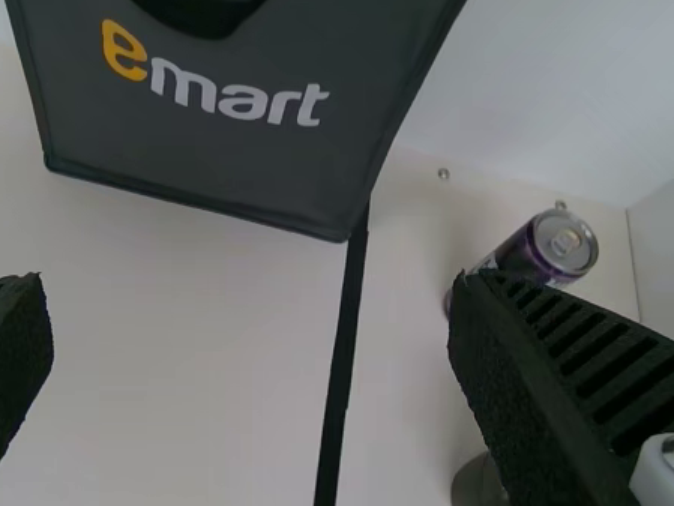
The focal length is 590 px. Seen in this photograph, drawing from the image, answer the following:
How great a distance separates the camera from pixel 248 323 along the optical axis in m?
0.513

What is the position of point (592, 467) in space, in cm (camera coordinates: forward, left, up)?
(6.9, -2.9, -2.4)

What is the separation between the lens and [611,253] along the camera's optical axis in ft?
2.198

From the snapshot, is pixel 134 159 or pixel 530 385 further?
pixel 134 159

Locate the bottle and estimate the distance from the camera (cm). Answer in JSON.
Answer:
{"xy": [484, 497], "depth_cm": 44.5}

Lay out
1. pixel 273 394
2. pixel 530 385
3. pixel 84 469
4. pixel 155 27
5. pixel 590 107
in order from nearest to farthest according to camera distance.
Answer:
pixel 530 385, pixel 155 27, pixel 84 469, pixel 273 394, pixel 590 107

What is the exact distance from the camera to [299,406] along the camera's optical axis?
495mm

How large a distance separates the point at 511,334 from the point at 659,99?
0.552 m

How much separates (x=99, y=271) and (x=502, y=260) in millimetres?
337

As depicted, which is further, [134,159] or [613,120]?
[613,120]

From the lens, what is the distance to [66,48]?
0.372 meters

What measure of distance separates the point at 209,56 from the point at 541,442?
314 millimetres

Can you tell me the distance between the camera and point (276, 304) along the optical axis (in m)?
0.529

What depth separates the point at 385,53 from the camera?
35.2 cm

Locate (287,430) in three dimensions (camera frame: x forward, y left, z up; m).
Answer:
(0.483, 0.041, -0.145)

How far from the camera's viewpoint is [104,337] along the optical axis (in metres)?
0.472

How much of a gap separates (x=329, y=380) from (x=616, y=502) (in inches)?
17.97

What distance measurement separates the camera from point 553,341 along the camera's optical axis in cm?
9.2
